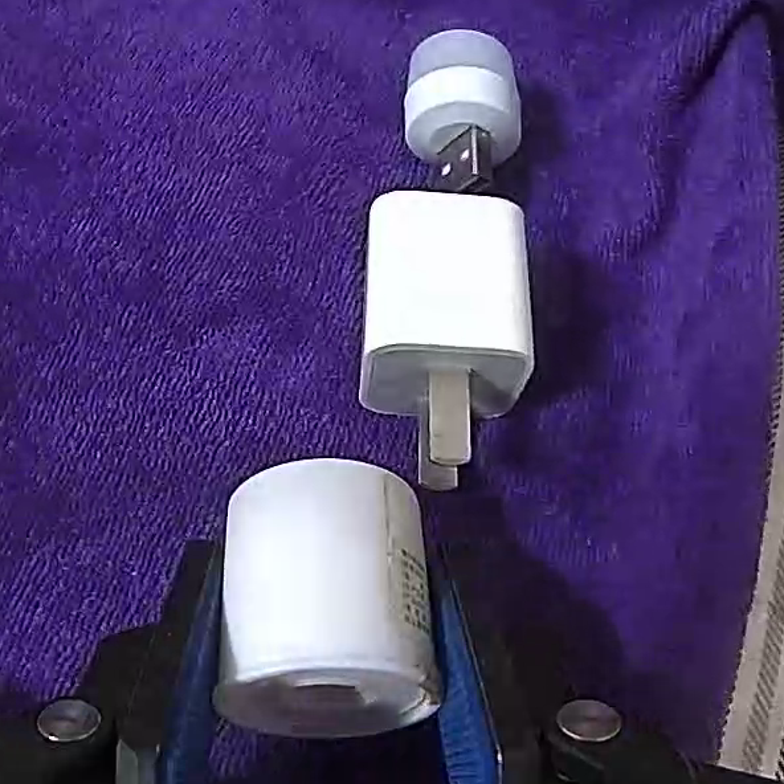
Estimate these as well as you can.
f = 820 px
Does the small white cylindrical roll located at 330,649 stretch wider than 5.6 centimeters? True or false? false
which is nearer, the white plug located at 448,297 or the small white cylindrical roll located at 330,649 the small white cylindrical roll
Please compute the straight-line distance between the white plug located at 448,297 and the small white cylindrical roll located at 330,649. around 5.4 centimeters
